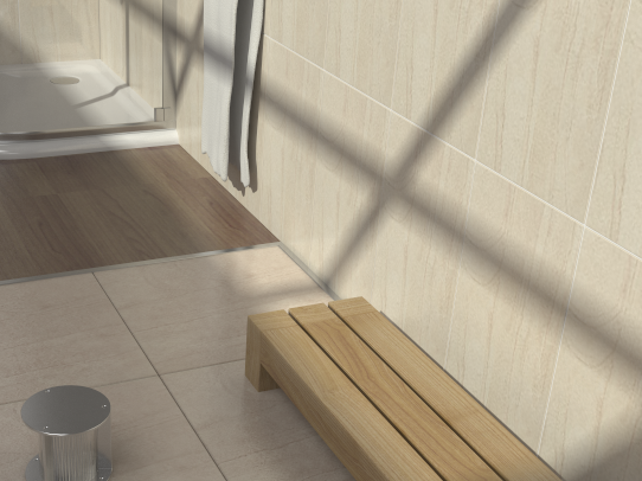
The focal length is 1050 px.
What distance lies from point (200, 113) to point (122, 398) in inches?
52.1

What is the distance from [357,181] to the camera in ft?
7.63

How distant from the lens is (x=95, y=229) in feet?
8.96

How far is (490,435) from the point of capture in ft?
5.78

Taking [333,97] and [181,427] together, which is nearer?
[181,427]

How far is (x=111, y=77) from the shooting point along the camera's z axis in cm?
321

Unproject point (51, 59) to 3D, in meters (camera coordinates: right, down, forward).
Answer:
(-0.80, -0.53, 3.10)

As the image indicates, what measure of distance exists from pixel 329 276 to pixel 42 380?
2.48ft

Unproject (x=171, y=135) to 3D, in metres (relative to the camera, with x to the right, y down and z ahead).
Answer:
(-0.48, -0.33, 3.35)

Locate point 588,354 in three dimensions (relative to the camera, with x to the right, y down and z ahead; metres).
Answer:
(0.43, 0.18, 1.70)

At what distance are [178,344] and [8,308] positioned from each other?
41 cm

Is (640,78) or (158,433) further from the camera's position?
(158,433)

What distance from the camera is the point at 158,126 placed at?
3.34 meters

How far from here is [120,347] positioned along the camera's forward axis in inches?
86.4

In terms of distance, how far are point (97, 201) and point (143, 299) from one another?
0.59 metres

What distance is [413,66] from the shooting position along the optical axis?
81.2 inches

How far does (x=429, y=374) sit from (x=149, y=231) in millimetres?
1076

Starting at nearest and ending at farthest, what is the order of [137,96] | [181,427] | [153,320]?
[181,427]
[153,320]
[137,96]

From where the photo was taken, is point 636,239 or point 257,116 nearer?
point 636,239

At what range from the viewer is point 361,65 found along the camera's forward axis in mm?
2243

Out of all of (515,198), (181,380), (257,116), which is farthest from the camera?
(257,116)

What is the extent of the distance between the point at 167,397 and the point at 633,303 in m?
0.91

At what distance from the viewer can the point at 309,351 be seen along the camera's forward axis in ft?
6.46
